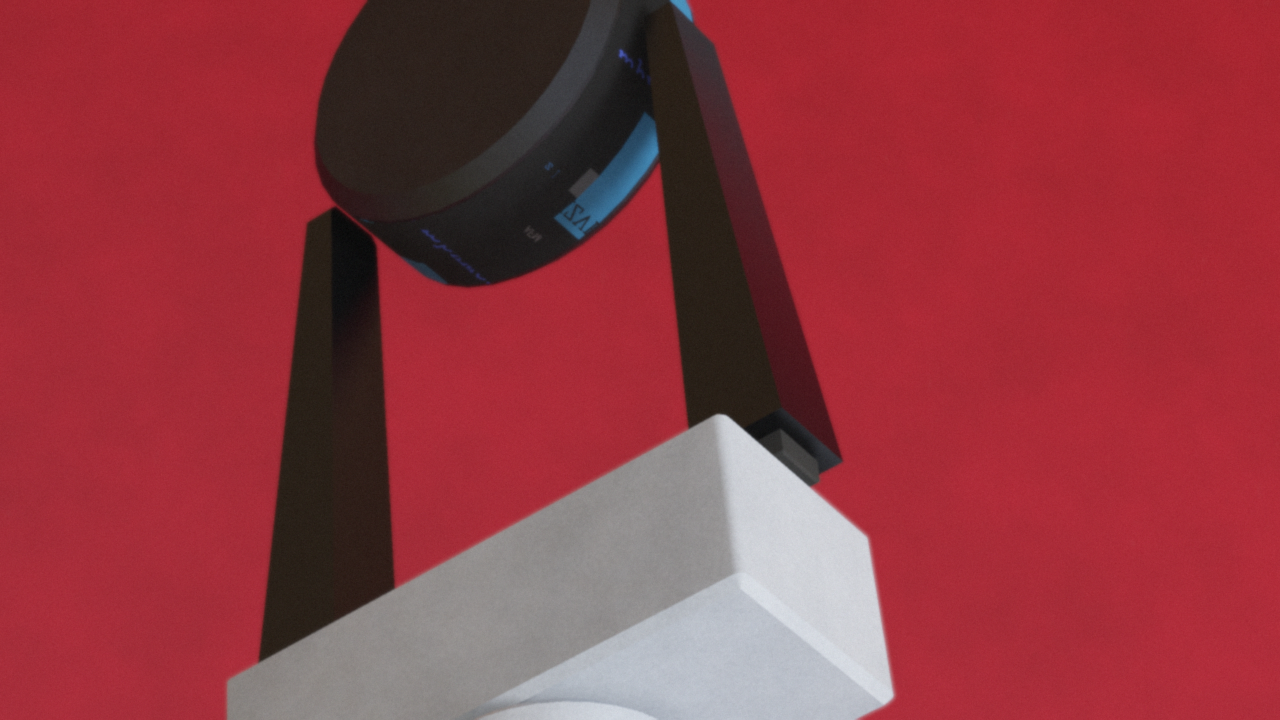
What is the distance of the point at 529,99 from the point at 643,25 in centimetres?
3.1

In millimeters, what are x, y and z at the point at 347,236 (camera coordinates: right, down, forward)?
(-64, -27, 713)

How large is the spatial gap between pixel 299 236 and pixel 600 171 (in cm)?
82.1

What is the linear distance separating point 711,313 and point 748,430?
3.2 cm

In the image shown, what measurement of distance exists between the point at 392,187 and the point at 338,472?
64 millimetres

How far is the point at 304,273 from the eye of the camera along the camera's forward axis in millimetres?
706

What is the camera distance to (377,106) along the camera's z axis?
0.70 meters

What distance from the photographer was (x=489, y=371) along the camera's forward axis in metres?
1.47

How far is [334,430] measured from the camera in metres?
0.67

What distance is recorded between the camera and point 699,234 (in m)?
0.63

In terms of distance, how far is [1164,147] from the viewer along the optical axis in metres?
1.57

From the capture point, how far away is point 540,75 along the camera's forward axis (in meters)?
0.67

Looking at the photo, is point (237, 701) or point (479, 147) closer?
point (237, 701)

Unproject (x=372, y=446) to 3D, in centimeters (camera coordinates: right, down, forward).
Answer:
(-5.6, 1.8, 67.9)

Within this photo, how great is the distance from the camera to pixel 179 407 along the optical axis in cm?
143.9

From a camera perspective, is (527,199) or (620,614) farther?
(527,199)

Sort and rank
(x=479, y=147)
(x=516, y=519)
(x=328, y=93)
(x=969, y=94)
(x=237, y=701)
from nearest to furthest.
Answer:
(x=237, y=701) < (x=479, y=147) < (x=328, y=93) < (x=516, y=519) < (x=969, y=94)

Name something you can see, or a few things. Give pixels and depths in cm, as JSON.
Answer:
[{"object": "can", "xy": [488, 129], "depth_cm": 67.5}]
